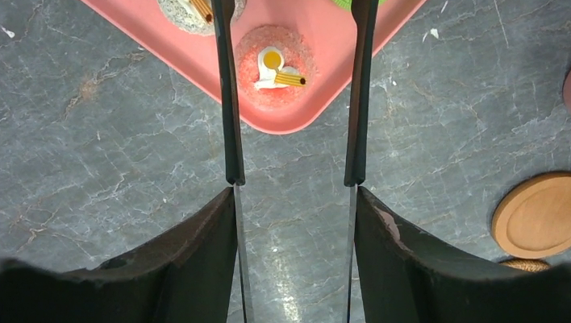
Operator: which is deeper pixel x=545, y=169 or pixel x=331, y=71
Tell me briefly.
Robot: pixel x=545, y=169
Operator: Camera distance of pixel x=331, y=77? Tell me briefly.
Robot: It's roughly 24.3 centimetres from the lens.
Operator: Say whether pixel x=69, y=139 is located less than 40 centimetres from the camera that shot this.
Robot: yes
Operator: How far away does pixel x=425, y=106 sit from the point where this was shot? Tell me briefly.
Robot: About 25.6 centimetres.
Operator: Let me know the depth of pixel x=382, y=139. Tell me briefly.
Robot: Looks like 26.9 centimetres.
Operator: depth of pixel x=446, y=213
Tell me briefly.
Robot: Close to 30.2 centimetres.
